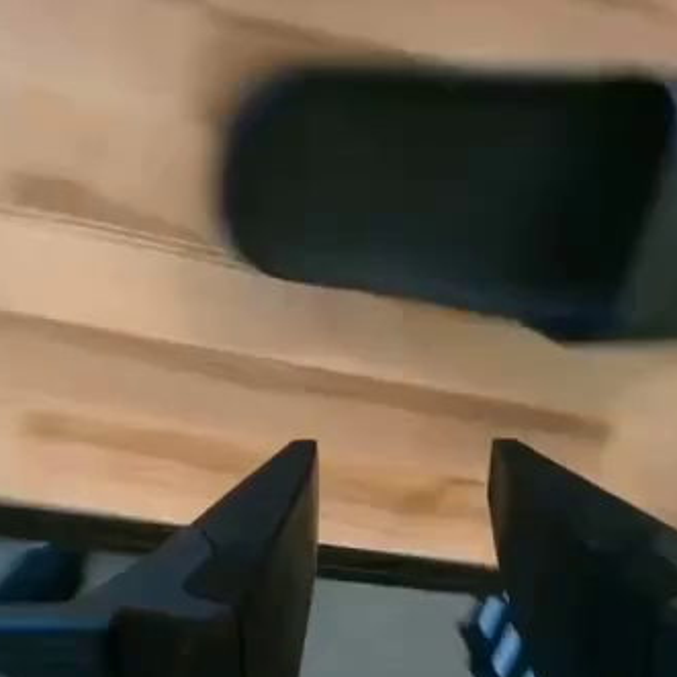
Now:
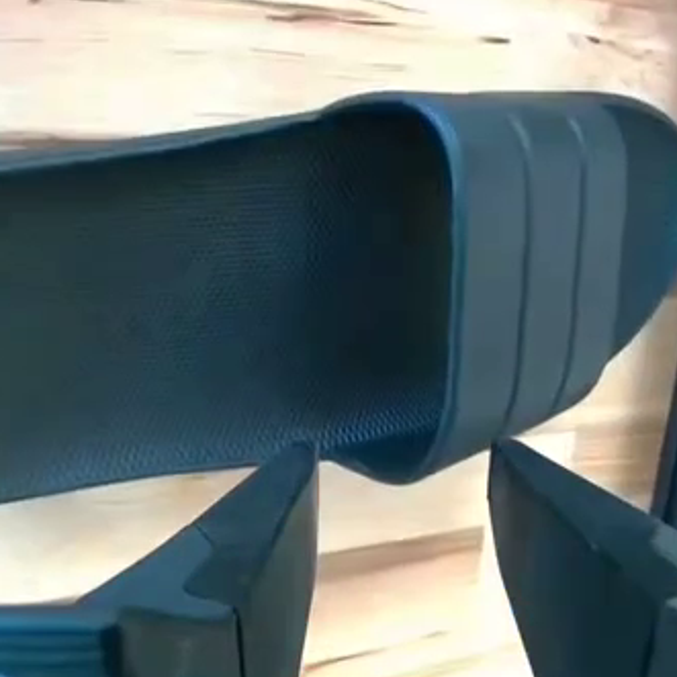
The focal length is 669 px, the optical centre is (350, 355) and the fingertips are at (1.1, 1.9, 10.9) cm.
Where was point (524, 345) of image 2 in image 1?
out of view
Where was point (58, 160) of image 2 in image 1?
[420, 71]
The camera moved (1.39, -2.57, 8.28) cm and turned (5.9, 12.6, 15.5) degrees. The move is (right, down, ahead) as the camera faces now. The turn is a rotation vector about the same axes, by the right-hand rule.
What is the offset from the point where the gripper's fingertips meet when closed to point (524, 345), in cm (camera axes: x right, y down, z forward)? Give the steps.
Same point in image 1: out of view, so can't triangulate
Depth by eye ≈ 16.3 cm
Right of the camera = (x − centre x) × depth / focal length = (524 − 350) × 16.3 / 669 = 4.2 cm
Down from the camera = (y − centre y) × depth / focal length = (345 − 355) × 16.3 / 669 = -0.2 cm
Offset = (right, down, depth) − fingertips = (4.2, -0.2, 16.3) − (1.1, 1.9, 10.9) = (3.1, -2.1, 5.4) cm
Between the fingers? no
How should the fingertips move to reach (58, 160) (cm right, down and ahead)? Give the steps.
Same point in image 1: (420, 71)
Lens distortion: small
Without the rotation = (420, 71) rotated by (-5.9, -12.6, -15.5) degrees = (206, 157)
Shift in x = 206 − 58 = 148 px
Pixels from centre = 206 − 350 = -144 px
Depth = (focal length × move right − pixels from centre × move ahead) / shift = (669 × 1.39 − (-144) × 8.28) / 148 = (929.91 − (-1192.32)) / 148 = 2122.23 / 148 = 14.3 cm
Right of the camera = (x − centre x) × depth / focal length = (58 − 350) × 14.3 / 669 = -6.2 cm
Down from the camera = (y − centre y) × depth / focal length = (160 − 355) × 14.3 / 669 = -4.2 cm
Offset = (right, down, depth) − fingertips = (-6.2, -4.2, 14.3) − (1.1, 1.9, 10.9) = (-7.3, -6.1, 3.4) cm
Between the fingers? no
